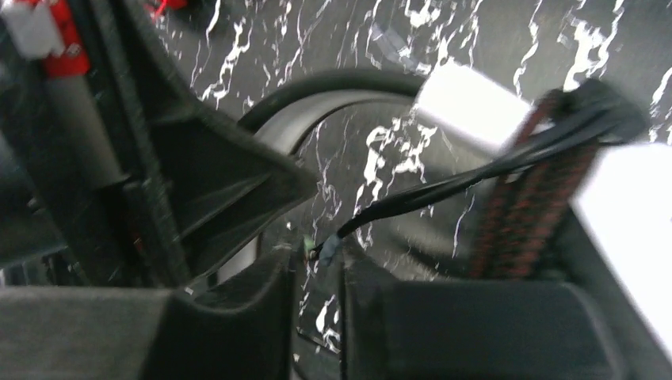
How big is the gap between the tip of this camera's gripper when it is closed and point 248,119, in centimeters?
5.6

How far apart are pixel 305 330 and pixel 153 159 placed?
291 millimetres

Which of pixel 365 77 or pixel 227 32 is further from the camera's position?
pixel 227 32

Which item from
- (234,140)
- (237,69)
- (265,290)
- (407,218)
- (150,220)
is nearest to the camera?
(265,290)

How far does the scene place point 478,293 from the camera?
34mm

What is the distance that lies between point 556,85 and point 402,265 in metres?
0.188

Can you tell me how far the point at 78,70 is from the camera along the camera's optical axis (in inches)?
2.90

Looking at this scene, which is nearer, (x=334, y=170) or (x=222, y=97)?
(x=334, y=170)

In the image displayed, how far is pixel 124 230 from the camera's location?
9.8cm

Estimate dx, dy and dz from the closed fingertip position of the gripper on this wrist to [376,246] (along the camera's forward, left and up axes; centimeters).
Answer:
(16.5, -4.5, -3.1)

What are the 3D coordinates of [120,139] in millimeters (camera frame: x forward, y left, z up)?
(85, 54, 14)

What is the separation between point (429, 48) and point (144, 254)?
10.77 inches

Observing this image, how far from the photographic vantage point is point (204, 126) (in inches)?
4.38

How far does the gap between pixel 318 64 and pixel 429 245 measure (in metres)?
0.200

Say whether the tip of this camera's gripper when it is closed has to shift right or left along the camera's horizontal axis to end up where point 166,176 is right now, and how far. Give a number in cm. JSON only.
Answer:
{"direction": "left", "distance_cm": 4.8}

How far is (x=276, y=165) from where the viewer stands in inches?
5.80

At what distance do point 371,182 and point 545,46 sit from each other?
0.568 ft

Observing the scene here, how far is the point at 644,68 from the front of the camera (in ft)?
0.781

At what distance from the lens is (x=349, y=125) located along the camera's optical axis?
322 mm

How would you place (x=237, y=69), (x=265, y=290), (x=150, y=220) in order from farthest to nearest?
1. (x=237, y=69)
2. (x=150, y=220)
3. (x=265, y=290)

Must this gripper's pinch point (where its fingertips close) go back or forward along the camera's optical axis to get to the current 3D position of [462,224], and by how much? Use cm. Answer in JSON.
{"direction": "forward", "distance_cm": 13.7}

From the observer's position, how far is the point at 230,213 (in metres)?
0.140

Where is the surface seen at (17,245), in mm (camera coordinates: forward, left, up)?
(86, 81, -13)

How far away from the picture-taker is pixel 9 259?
87mm

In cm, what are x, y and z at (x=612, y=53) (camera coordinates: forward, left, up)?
(24.5, -19.9, 10.1)

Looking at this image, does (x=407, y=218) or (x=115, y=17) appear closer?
(x=115, y=17)

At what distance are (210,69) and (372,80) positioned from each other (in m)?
0.326
